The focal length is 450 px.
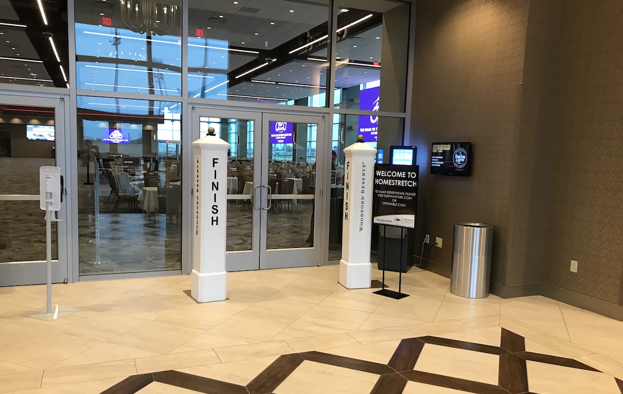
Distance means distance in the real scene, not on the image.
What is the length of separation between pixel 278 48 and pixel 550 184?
12.3 feet

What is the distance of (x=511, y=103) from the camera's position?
16.3ft

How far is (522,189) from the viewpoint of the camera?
498cm

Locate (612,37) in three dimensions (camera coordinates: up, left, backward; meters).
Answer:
(1.56, -2.95, -4.43)

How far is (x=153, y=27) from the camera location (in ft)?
17.5

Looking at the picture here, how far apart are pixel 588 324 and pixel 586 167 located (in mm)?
1576

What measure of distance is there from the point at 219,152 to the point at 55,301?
7.18 feet

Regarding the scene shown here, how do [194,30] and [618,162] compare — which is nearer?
[618,162]

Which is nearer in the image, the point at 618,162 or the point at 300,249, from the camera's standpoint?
the point at 618,162

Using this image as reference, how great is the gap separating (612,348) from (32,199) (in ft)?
19.0

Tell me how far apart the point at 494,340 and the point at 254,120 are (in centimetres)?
373

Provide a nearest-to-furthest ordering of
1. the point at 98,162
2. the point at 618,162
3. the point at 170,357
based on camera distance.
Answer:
the point at 170,357 < the point at 618,162 < the point at 98,162

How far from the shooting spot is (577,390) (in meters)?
3.06

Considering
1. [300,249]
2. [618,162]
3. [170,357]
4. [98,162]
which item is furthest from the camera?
[300,249]

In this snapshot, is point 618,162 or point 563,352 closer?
point 563,352

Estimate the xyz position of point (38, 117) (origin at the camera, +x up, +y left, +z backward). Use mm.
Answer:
(866, 2964, -4922)

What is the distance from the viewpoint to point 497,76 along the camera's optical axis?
202 inches

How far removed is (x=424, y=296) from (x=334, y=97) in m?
2.87

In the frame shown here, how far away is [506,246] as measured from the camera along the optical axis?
5.00 meters

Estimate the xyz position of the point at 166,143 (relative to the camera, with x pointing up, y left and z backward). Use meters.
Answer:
(0.65, 1.75, -5.45)

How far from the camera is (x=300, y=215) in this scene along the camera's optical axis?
622 centimetres

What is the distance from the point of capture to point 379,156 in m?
6.67

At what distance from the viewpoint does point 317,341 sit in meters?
3.71
